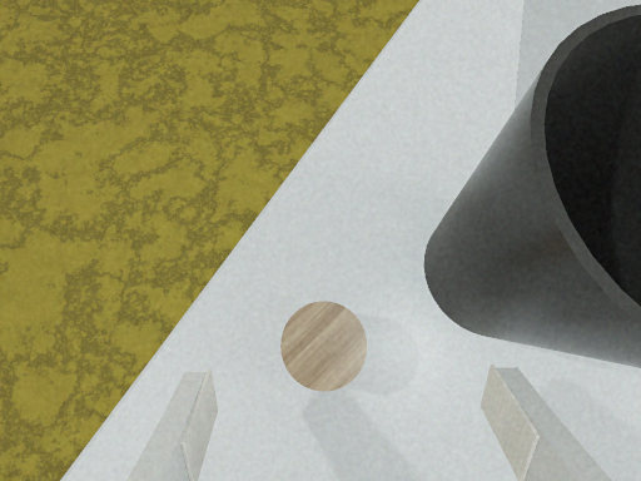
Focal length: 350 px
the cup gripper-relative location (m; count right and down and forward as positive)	0.035, -0.056, -0.008
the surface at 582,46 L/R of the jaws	right
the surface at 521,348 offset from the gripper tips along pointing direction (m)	0.046
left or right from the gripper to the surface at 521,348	right
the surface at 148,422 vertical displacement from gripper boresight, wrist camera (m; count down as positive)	0.041
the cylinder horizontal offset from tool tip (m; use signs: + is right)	-0.008
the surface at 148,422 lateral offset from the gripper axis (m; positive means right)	-0.078
